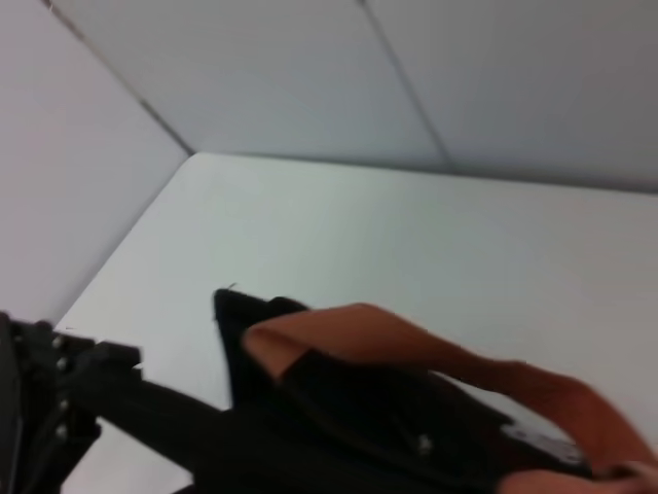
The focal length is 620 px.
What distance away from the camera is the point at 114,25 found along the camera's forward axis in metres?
0.652

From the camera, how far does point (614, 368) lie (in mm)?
369

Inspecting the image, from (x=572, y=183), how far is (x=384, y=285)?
16.6 cm

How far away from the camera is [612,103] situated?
39.9cm

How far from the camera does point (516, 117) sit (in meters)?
0.457

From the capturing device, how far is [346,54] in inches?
19.46

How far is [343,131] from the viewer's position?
0.593m

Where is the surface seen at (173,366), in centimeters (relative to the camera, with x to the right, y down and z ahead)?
(-15.0, 10.9, 57.6)

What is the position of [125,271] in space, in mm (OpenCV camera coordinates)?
(-244, 26, 726)

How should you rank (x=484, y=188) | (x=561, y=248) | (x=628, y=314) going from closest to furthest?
(x=628, y=314)
(x=561, y=248)
(x=484, y=188)

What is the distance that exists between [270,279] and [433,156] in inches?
7.33

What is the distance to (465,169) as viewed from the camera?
0.547m

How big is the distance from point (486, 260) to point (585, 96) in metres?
0.132

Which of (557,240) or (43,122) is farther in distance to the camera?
(43,122)

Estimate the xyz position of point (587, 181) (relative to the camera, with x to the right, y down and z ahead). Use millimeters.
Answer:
(190, -51, 475)

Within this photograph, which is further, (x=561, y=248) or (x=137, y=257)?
(x=137, y=257)

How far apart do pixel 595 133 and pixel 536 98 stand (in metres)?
0.047

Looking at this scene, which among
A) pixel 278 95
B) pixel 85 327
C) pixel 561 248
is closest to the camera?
pixel 561 248

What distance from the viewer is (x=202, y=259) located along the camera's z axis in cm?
66.0

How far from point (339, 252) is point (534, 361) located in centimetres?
21.0

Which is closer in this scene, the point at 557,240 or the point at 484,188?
the point at 557,240

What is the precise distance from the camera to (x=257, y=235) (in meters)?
0.636

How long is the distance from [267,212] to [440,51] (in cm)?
27.5
